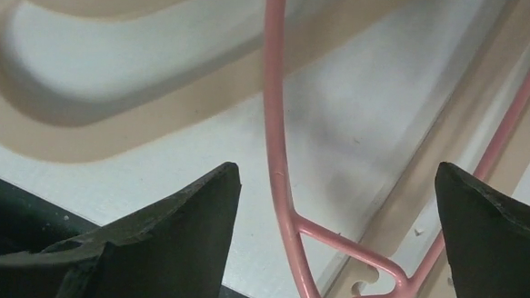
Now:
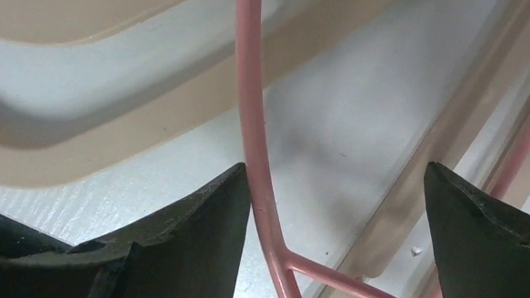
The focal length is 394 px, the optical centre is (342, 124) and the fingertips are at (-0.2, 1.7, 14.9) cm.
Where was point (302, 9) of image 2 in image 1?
[320, 7]
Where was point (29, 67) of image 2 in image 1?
[70, 49]
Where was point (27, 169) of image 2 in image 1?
[69, 147]
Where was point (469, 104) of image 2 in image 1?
[467, 98]
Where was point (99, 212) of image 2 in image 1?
[130, 192]
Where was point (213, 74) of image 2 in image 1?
[240, 62]
